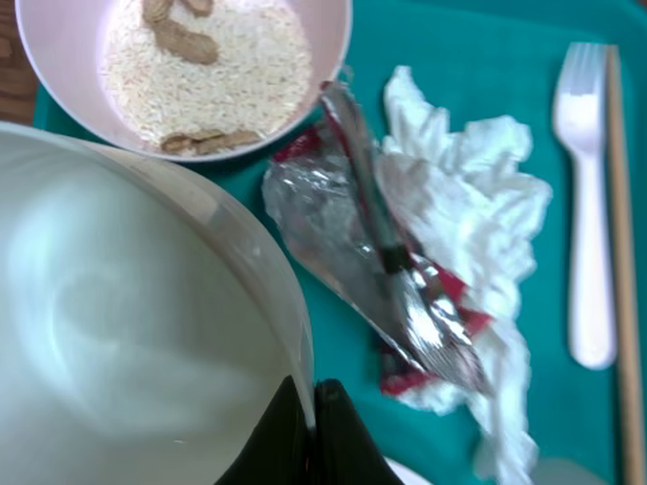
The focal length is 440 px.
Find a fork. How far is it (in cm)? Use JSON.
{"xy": [578, 99], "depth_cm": 22.4}
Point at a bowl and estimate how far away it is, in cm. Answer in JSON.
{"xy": [61, 26], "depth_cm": 17.0}
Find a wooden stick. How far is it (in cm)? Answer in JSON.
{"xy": [622, 204], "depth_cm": 22.0}
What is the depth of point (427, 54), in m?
0.220
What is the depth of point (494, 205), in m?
0.184
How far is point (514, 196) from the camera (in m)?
0.185
